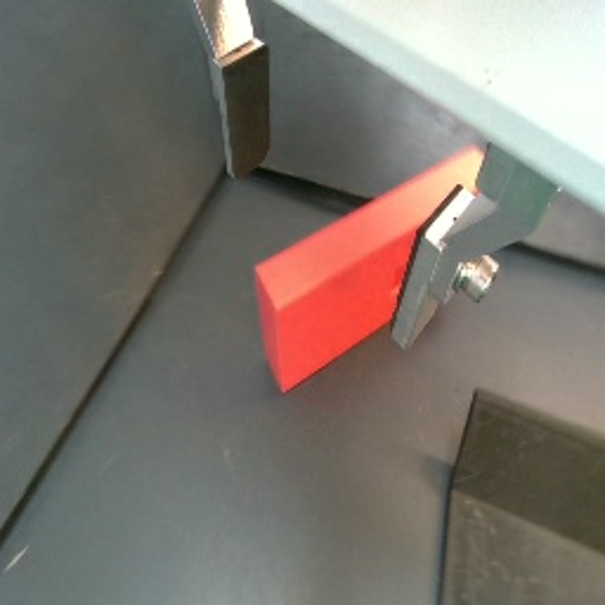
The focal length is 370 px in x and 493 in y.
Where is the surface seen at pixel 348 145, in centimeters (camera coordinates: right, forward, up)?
(4.2, 29.1, 9.4)

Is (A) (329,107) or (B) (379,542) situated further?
(A) (329,107)

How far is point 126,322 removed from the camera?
0.240 m

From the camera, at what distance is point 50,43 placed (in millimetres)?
229

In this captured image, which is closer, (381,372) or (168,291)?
(381,372)

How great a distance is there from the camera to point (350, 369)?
0.229 meters

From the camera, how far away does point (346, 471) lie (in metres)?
0.200

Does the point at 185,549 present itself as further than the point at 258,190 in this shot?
No

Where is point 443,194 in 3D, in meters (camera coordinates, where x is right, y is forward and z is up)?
(0.083, 0.208, 0.047)

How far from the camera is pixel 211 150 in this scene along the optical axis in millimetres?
308

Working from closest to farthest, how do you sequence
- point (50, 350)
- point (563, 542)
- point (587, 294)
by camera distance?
point (563, 542)
point (50, 350)
point (587, 294)

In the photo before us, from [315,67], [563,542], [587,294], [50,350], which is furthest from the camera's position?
[315,67]

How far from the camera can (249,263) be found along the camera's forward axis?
0.273 meters

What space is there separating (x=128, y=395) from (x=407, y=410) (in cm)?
16.7

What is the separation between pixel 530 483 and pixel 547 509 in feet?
0.039

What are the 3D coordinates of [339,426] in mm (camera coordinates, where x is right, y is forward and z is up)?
(25, 212, -52)

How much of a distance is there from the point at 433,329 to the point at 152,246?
19.6 centimetres

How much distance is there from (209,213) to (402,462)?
20.1 cm

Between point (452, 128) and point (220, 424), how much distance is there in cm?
22.4

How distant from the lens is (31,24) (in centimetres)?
22.3

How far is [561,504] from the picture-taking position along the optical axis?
174mm

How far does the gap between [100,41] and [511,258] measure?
0.312m

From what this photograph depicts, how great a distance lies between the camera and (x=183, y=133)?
28.9 cm
